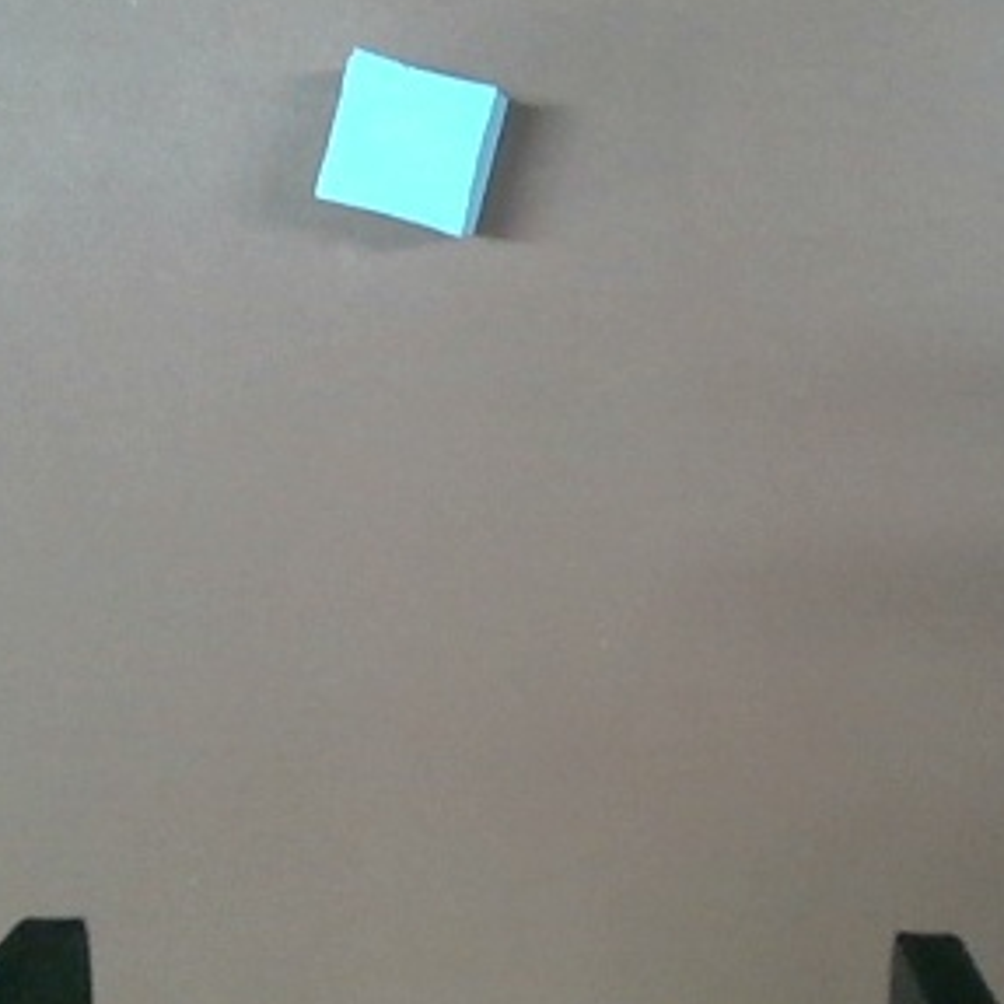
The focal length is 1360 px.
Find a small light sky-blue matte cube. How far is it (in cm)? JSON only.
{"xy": [414, 131], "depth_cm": 53.1}
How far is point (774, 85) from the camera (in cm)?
57.8
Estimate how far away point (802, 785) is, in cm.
64.0
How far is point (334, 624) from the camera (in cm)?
62.7
